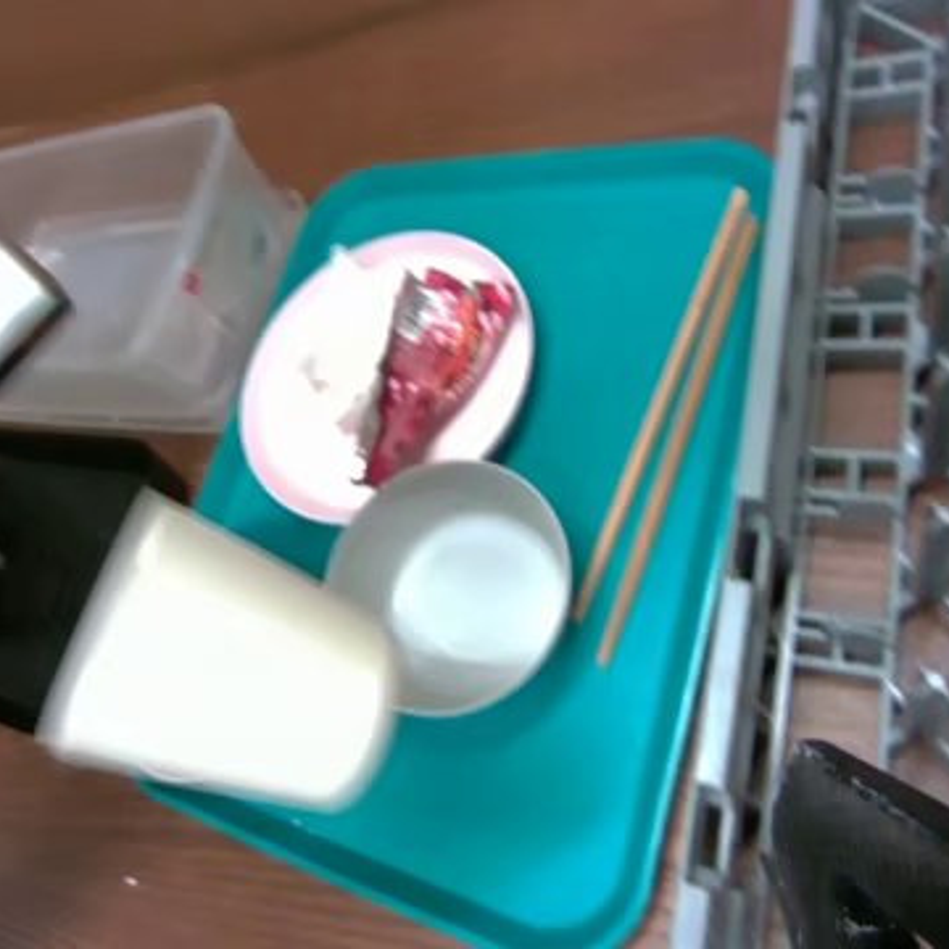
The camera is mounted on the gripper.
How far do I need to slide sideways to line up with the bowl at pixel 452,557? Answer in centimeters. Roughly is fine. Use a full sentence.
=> To line the gripper up with the bowl at pixel 452,557, it needs to move 4 cm right.
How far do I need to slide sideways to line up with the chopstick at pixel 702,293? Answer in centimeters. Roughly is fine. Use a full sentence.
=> To line the gripper up with the chopstick at pixel 702,293, it needs to move 17 cm right.
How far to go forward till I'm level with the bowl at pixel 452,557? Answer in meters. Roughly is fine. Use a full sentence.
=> The axial distance from the jaws to the bowl at pixel 452,557 is 0.31 m.
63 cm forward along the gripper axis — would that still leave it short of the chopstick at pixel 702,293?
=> Nope.
